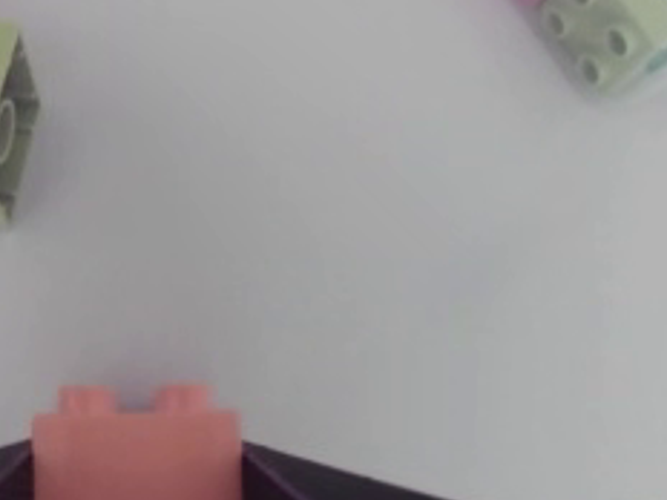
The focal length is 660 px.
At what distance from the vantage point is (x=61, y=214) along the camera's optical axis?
0.126 m

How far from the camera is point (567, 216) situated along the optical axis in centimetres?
16.2

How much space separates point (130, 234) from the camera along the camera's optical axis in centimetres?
12.9

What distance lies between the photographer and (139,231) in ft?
0.427

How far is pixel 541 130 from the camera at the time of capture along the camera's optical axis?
0.552 feet

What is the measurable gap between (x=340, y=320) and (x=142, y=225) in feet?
0.150

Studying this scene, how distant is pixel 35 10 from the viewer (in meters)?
0.139

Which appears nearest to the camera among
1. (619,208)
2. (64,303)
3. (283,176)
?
(64,303)

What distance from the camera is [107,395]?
103 millimetres

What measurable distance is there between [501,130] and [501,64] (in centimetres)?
2.1

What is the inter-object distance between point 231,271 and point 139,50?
5.7 centimetres

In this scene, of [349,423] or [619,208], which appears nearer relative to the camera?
[349,423]

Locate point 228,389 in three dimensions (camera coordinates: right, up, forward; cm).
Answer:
(-2.0, -2.7, 12.6)

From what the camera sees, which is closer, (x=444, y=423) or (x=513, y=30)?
(x=444, y=423)

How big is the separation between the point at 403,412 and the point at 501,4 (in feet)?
0.390

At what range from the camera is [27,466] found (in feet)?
0.264

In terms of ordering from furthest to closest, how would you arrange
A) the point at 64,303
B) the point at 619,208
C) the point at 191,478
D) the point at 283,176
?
the point at 619,208 > the point at 283,176 > the point at 64,303 > the point at 191,478

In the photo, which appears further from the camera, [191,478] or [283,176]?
[283,176]

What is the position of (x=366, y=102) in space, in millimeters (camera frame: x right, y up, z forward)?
(9, 35, 155)

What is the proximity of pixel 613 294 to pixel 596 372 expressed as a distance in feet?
0.069

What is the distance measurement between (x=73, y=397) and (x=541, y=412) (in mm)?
103

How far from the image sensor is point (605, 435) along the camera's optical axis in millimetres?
148

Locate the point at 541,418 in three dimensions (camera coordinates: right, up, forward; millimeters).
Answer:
(50, -37, 144)
